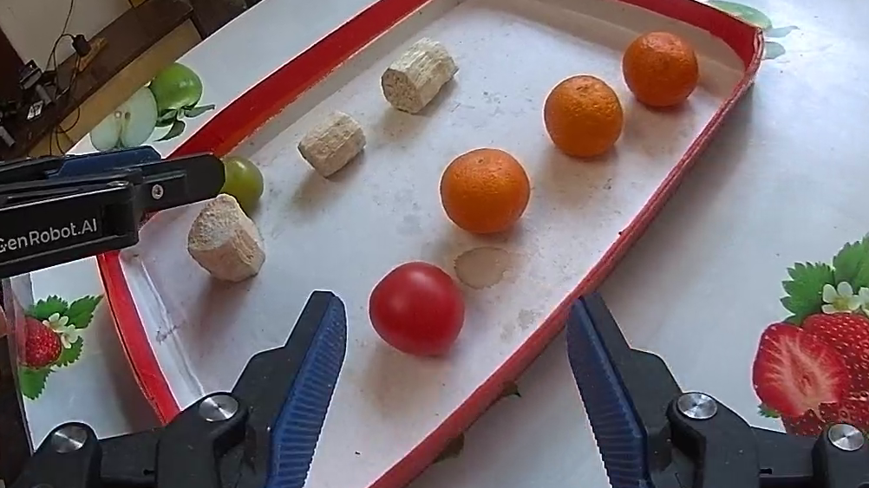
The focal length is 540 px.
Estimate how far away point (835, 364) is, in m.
0.14
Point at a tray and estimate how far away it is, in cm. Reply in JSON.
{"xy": [523, 22], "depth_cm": 31.3}
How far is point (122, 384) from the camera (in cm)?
19.9
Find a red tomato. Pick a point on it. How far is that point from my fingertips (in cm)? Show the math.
Where the fingertips would meet: pixel (457, 314), depth ~ 12.9 cm
Red tomato: pixel (417, 303), depth ~ 17.4 cm
Ahead = object depth - fingertip depth = 17.4 - 12.9 = 4.5 cm
Right of the fingertips ~ -1.3 cm
Down from the fingertips ~ 0.9 cm
Total distance = sqrt(ahead**2 + right**2 + down**2) = sqrt(4.5**2 + (-1.3)**2 + 0.9**2) = 4.8 cm
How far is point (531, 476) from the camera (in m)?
0.15
